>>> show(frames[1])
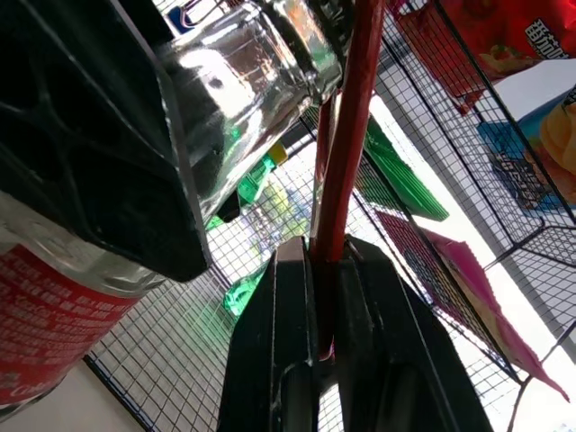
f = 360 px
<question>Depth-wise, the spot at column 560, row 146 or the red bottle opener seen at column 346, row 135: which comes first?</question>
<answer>red bottle opener seen at column 346, row 135</answer>
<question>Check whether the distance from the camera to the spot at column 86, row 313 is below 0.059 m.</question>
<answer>No</answer>
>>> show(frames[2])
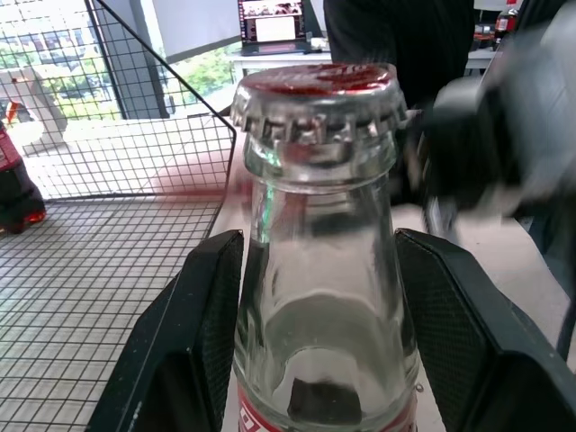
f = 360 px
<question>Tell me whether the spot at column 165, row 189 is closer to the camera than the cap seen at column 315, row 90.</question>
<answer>No</answer>
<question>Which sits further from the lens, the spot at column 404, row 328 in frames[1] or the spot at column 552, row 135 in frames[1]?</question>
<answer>spot at column 552, row 135 in frames[1]</answer>
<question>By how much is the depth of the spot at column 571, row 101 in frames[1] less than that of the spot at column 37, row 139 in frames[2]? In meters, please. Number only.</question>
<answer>0.205</answer>
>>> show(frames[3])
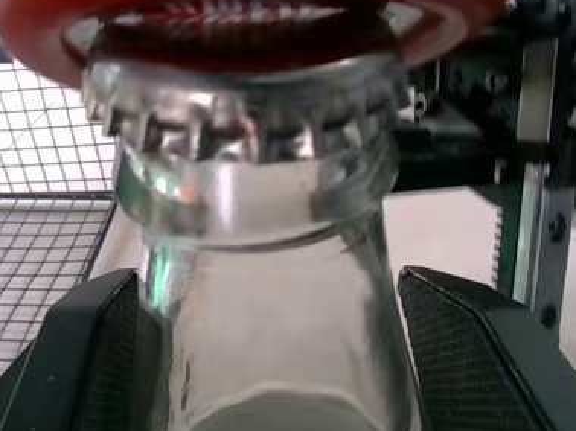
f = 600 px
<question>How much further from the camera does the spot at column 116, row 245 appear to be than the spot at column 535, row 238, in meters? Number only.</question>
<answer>0.200</answer>
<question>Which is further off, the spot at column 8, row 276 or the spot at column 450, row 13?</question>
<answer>spot at column 8, row 276</answer>
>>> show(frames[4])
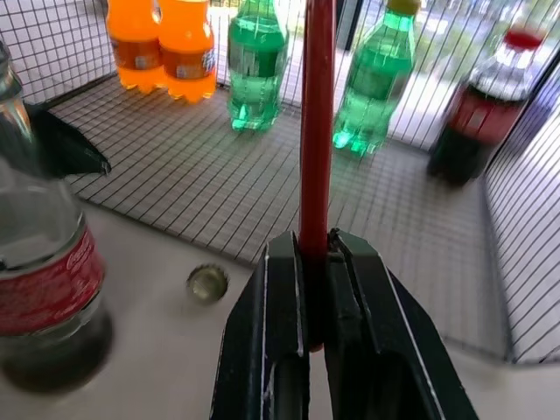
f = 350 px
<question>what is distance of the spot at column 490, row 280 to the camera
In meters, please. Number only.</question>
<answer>0.263</answer>
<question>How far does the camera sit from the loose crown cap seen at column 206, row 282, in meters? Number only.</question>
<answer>0.242</answer>
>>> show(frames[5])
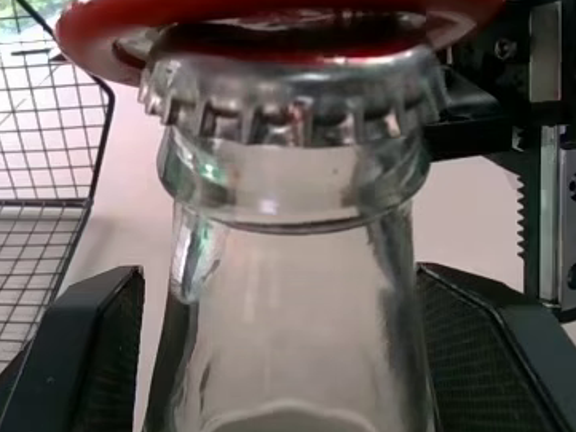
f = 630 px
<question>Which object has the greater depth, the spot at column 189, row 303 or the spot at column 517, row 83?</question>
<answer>spot at column 517, row 83</answer>
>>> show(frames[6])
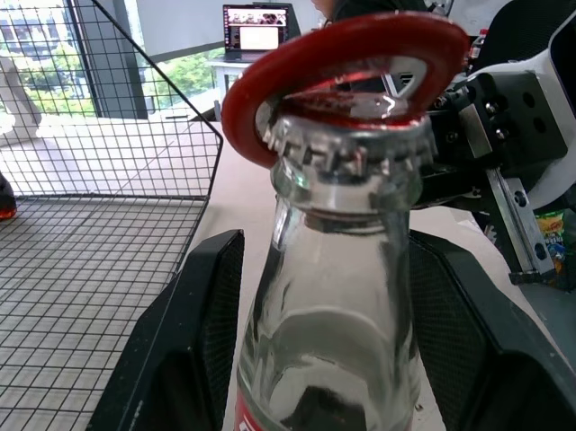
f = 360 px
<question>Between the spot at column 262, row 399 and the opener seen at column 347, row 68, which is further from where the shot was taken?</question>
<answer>spot at column 262, row 399</answer>
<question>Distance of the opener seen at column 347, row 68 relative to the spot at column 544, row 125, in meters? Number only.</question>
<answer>0.117</answer>
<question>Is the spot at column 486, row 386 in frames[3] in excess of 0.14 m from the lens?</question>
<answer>No</answer>
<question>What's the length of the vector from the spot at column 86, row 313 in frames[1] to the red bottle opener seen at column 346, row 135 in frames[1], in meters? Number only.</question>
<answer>0.071</answer>
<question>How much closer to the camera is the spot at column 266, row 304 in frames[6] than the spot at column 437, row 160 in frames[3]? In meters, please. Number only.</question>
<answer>0.048</answer>
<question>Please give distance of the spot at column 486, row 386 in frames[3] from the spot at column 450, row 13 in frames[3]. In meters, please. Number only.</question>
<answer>0.042</answer>
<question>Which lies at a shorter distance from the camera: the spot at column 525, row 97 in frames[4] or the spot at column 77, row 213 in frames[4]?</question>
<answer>spot at column 77, row 213 in frames[4]</answer>
